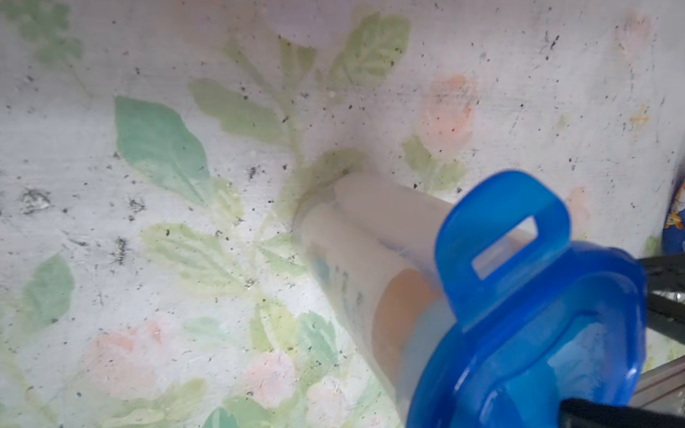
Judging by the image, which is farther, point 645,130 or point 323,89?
point 645,130

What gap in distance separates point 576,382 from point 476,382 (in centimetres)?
4.0

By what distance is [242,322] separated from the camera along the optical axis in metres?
0.21

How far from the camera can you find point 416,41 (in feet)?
0.71

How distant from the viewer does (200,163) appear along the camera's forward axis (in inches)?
7.43

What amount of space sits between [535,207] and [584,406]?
54 millimetres

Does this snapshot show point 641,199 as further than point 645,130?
Yes

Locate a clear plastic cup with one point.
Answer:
(363, 249)

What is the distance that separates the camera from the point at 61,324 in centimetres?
18.1

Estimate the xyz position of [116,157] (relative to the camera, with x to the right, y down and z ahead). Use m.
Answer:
(-0.100, -0.023, 0.175)

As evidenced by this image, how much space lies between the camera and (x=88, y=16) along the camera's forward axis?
0.16 m

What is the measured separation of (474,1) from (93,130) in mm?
210

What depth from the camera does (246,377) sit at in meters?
0.22

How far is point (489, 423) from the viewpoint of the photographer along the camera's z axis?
0.285ft

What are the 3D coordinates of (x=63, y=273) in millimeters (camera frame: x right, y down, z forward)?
(-126, 26, 177)

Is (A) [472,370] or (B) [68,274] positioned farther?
(B) [68,274]

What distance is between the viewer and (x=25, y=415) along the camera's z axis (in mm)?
183

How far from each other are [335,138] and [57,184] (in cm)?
12.8
